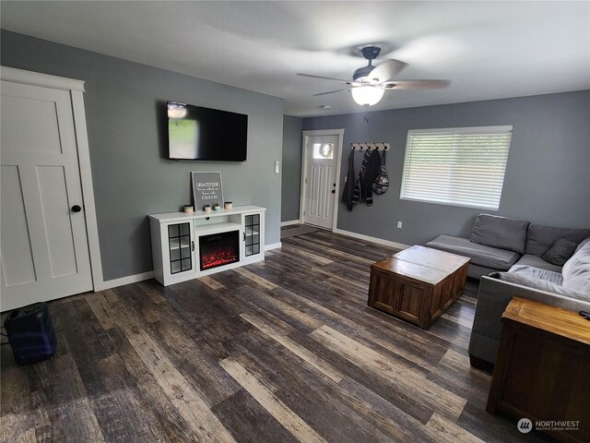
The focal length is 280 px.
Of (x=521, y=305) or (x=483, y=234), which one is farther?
(x=483, y=234)

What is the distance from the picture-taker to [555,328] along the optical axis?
145 cm

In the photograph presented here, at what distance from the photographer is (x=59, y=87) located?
2545 millimetres

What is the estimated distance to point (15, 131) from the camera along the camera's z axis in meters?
2.40

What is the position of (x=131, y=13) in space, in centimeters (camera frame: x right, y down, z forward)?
(-114, -145, 195)

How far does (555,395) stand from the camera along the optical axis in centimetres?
148

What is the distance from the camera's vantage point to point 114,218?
3.05m

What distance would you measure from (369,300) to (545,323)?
5.13 feet

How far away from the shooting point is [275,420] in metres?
1.62

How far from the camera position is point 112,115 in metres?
2.88

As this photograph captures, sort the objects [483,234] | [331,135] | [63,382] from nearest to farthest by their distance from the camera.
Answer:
[63,382] < [483,234] < [331,135]

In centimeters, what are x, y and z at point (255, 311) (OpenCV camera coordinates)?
(-39, 89, 278)

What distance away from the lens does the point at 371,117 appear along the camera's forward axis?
17.0ft

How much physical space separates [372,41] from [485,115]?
274 centimetres

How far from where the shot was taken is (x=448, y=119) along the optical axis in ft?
14.2

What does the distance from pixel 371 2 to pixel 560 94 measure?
10.9 feet

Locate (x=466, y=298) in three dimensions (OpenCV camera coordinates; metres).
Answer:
(1.98, 0.89, 3.23)

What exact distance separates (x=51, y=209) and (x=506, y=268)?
4.89m

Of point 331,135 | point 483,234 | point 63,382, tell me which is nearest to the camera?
point 63,382

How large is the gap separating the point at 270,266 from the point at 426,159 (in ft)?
10.2

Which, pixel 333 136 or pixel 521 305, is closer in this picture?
pixel 521 305

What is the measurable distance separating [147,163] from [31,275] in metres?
1.52
